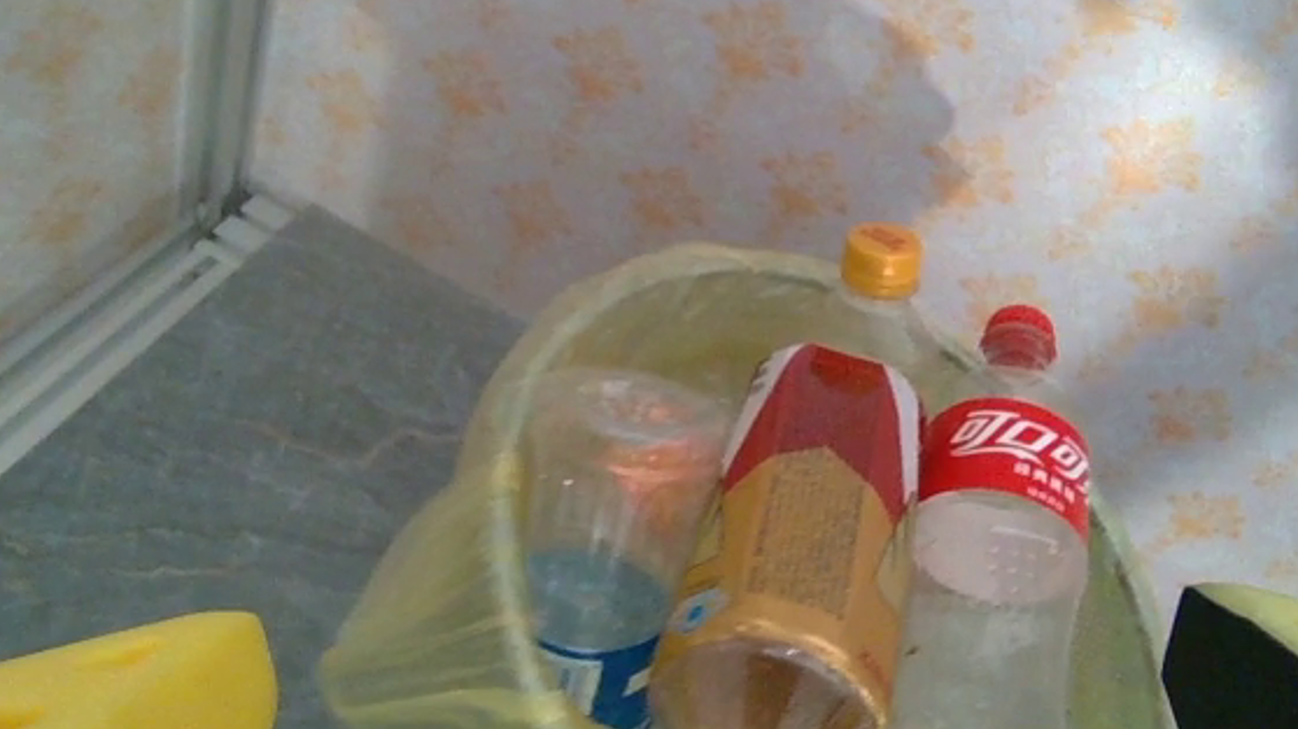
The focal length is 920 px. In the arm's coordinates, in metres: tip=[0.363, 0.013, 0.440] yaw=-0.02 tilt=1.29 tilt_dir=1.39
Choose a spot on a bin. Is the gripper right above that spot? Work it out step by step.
Bin: pixel (439, 681)
Going straight down, the gripper lands: below the picture
Gap right in the picture ≈ 0.005 m
Gap up in the picture ≈ 0.061 m
Picture right, in the arm's axes = (cos(yaw), sin(yaw)) = (cos(-0.02), sin(-0.02)) = (1.000, -0.020)
Picture up, in the arm's axes = (-sin(yaw), cos(yaw)) = (0.020, 1.000)
Move = gap right × picture right + gap up × picture up = 0.005 × (1.000, -0.020) + 0.061 × (0.020, 1.000) = (0.006, 0.061) m
New position = tip + move = (0.363, 0.013) + (0.006, 0.061) = (0.369, 0.074) m
Distance to move = √(0.006² + 0.061²) = 0.061 m
Lined up (within 0.02 m)? 0.061 ≥ 0.02, so no
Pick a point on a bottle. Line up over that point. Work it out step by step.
Bottle: pixel (774, 662)
Going straight down, the gripper lands: below the picture
Gap right in the picture ≈ 0.076 m
Gap up in the picture ≈ 0.059 m
Picture right, in the arm's axes = (cos(yaw), sin(yaw)) = (cos(-0.02), sin(-0.02)) = (1.000, -0.020)
Picture up, in the arm's axes = (-sin(yaw), cos(yaw)) = (0.020, 1.000)
Move = gap right × picture right + gap up × picture up = 0.076 × (1.000, -0.020) + 0.059 × (0.020, 1.000) = (0.077, 0.057) m
New position = tip + move = (0.363, 0.013) + (0.077, 0.057) = (0.440, 0.070) m
Distance to move = √(0.077² + 0.057²) = 0.096 m
Lined up before moving (within 0.02 m)? 0.096 ≥ 0.02, so no
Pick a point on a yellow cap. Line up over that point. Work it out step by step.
Yellow cap: pixel (884, 250)
Going straight down, the gripper lands: below the picture
Gap right in the picture ≈ 0.121 m
Gap up in the picture ≈ 0.218 m
Picture right, in the arm's axes = (cos(yaw), sin(yaw)) = (cos(-0.02), sin(-0.02)) = (1.000, -0.020)
Picture up, in the arm's axes = (-sin(yaw), cos(yaw)) = (0.020, 1.000)
Move = gap right × picture right + gap up × picture up = 0.121 × (1.000, -0.020) + 0.218 × (0.020, 1.000) = (0.125, 0.216) m
New position = tip + move = (0.363, 0.013) + (0.125, 0.216) = (0.488, 0.229) m
Distance to move = √(0.125² + 0.216²) = 0.250 m
Lined up before moving (within 0.02 m)? 0.250 ≥ 0.02, so no
